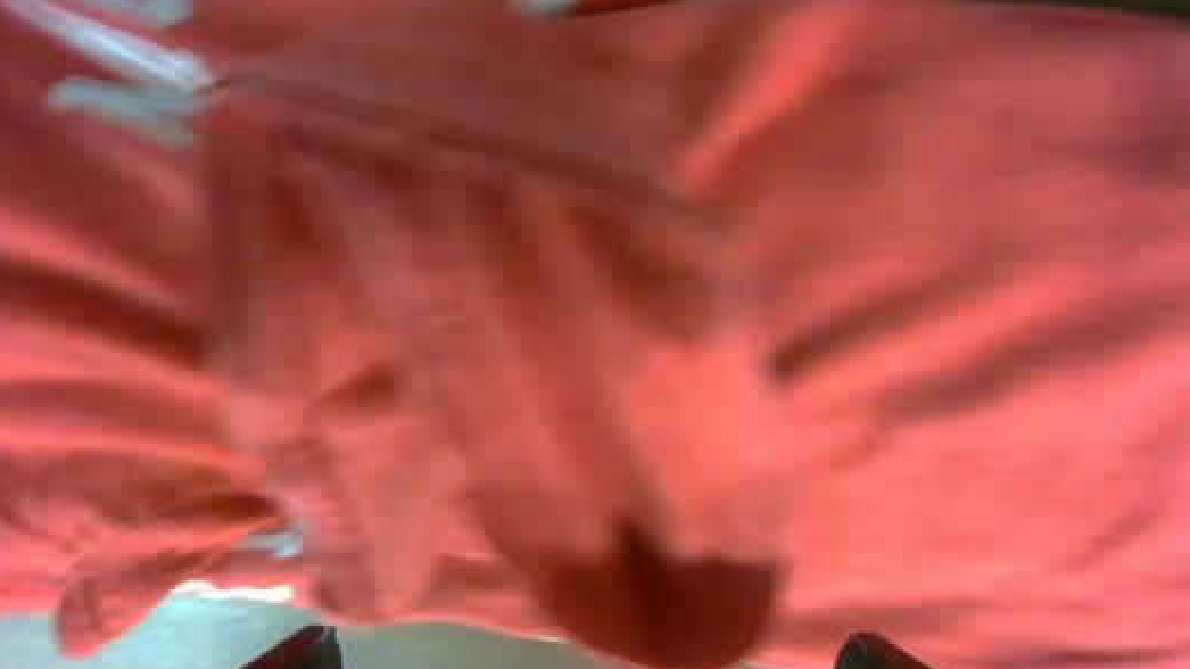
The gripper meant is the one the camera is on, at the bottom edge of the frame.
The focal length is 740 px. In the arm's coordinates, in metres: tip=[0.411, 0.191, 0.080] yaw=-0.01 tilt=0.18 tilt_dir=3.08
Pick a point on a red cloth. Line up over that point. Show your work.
Red cloth: pixel (754, 435)
Going straight down, the gripper lands at: (654, 407)
Error right in the image ≈ 0.022 m
Error up in the image ≈ -0.005 m
Image right, in the arm's axes = (cos(yaw), sin(yaw)) = (cos(-0.01), sin(-0.01)) = (1.000, -0.010)
Image up, in the arm's axes = (-sin(yaw), cos(yaw)) = (0.010, 1.000)
Move = error right × image right + error up × image up = 0.022 × (1.000, -0.010) + (-0.005) × (0.010, 1.000) = (0.022, -0.005) m
New position = tip + move = (0.411, 0.191) + (0.022, -0.005) = (0.433, 0.186) m
Length of the move = √(0.022² + (-0.005)²) = 0.023 m
Already lined up (within 0.02 m)? 0.023 ≥ 0.02, so no
